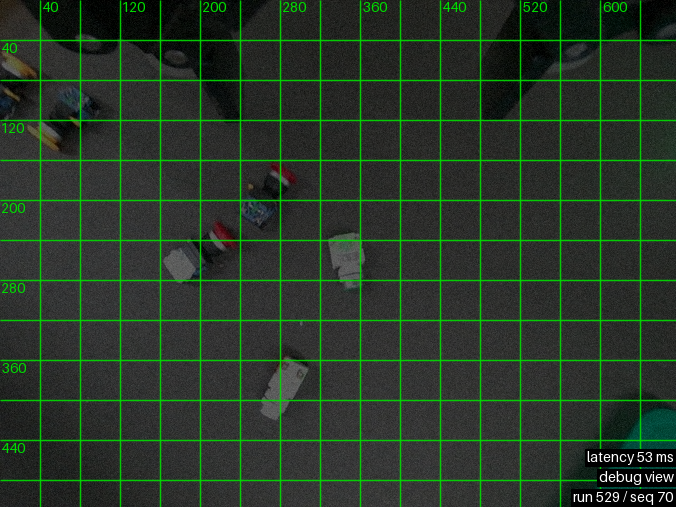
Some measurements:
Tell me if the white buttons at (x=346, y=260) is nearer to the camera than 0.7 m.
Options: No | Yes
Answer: Yes
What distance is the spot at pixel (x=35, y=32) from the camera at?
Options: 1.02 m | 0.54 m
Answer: 0.54 m
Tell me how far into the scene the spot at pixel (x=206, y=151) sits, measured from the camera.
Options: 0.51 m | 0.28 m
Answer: 0.51 m
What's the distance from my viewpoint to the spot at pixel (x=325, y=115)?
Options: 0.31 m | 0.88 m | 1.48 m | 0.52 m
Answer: 0.52 m
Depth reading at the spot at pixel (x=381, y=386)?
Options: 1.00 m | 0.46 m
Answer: 0.46 m
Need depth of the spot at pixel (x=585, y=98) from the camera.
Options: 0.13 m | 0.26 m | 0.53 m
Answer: 0.53 m
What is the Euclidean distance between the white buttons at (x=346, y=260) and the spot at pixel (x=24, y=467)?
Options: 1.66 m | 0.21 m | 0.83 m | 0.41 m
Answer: 0.41 m
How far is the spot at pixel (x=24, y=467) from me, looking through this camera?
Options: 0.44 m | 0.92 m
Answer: 0.44 m
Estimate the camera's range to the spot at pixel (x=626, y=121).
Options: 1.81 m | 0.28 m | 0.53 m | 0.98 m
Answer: 0.53 m
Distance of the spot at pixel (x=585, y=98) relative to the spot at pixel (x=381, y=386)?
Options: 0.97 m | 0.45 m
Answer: 0.45 m
